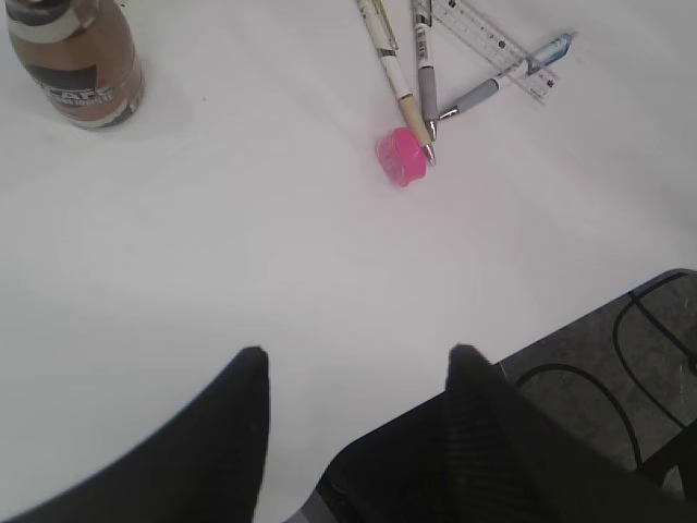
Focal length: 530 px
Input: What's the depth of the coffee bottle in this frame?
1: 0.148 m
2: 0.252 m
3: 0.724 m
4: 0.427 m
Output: 2
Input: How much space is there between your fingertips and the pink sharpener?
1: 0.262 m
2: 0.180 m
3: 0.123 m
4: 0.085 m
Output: 1
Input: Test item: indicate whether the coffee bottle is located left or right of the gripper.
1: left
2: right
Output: 1
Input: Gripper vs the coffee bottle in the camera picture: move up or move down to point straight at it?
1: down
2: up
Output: 2
